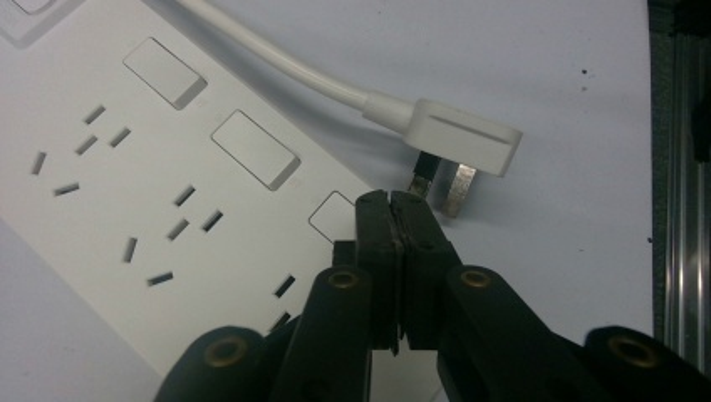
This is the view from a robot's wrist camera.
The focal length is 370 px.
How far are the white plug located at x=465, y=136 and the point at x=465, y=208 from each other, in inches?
about 1.5 in
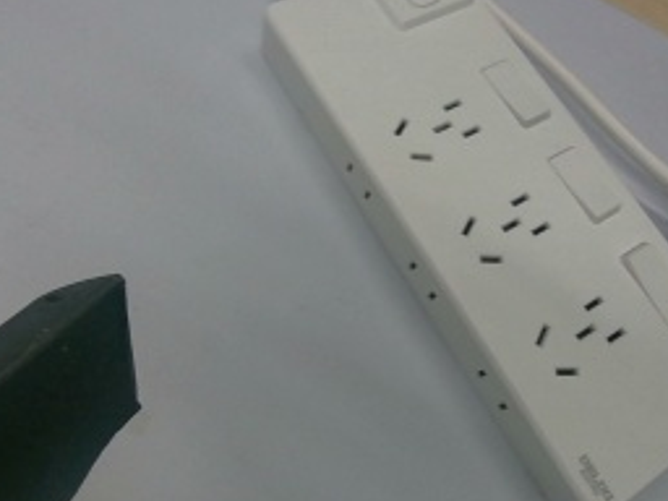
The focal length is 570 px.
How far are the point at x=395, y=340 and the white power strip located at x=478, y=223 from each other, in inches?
about 2.0 in
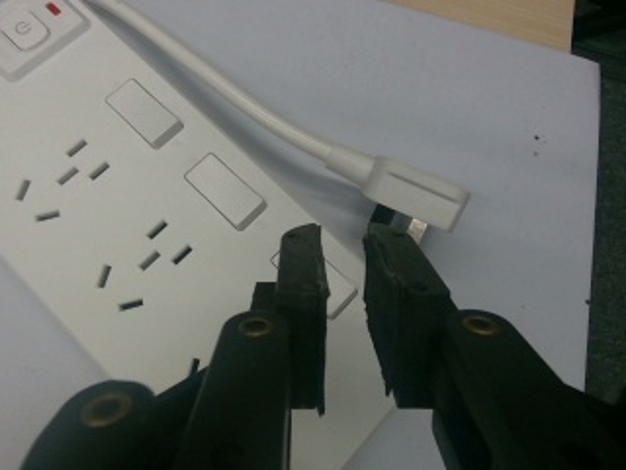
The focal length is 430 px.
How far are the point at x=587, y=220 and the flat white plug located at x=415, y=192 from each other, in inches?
about 3.8 in
